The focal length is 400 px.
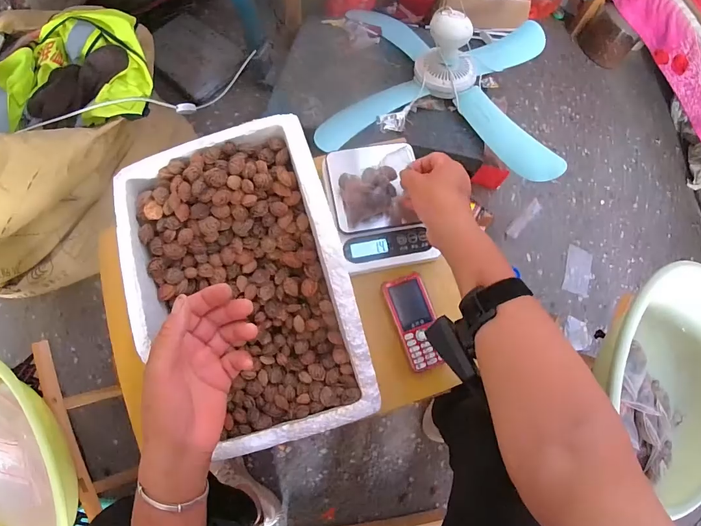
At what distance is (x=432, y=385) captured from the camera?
1.669 feet

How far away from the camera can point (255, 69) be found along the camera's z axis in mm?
945

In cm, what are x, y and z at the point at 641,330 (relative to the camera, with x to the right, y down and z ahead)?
(50.0, 10.6, 54.4)

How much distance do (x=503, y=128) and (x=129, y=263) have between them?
0.74 metres

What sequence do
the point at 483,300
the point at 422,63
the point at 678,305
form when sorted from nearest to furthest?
the point at 483,300 < the point at 678,305 < the point at 422,63

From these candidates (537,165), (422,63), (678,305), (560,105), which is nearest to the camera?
(678,305)

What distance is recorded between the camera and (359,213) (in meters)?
0.50

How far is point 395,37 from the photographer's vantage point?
0.88 meters

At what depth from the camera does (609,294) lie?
2.845 feet

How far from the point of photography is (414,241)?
52.5 centimetres

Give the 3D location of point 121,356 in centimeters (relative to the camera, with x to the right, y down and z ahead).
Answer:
(-31.7, 12.1, 47.0)

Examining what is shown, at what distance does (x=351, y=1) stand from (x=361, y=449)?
3.606 ft

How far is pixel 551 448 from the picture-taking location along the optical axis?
0.24 meters

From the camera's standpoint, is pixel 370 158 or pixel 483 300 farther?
pixel 370 158

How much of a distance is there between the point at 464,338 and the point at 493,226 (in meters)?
0.61

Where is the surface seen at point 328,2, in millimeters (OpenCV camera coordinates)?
(-70, -710, 911)

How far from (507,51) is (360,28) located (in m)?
0.37

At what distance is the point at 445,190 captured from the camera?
39.4 centimetres

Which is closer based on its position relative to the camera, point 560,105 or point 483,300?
point 483,300

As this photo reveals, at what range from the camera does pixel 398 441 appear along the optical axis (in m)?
0.76

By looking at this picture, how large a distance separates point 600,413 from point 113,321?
57.1 cm

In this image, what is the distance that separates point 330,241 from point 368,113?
1.731ft

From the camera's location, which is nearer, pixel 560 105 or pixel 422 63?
pixel 422 63
